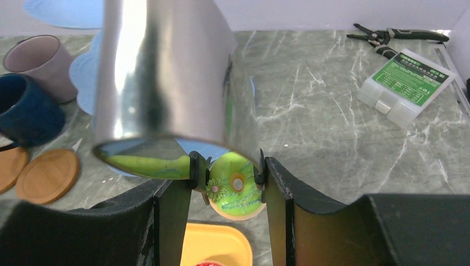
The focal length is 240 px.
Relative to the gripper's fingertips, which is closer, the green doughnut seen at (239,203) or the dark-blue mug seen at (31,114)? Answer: green doughnut
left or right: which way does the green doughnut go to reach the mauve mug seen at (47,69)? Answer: left
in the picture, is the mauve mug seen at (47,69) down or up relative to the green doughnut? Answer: up
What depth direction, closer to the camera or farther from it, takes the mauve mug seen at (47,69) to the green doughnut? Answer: closer
